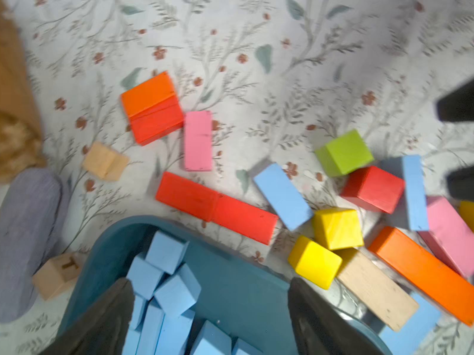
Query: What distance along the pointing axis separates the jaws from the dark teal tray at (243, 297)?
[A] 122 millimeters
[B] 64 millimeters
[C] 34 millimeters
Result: B
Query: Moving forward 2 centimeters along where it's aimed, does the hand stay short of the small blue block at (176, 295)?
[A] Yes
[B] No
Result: A
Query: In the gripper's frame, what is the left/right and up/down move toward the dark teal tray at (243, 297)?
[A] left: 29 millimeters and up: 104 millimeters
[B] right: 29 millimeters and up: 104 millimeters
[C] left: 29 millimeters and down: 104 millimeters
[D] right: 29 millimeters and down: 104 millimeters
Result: D
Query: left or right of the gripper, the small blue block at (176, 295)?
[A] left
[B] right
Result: A
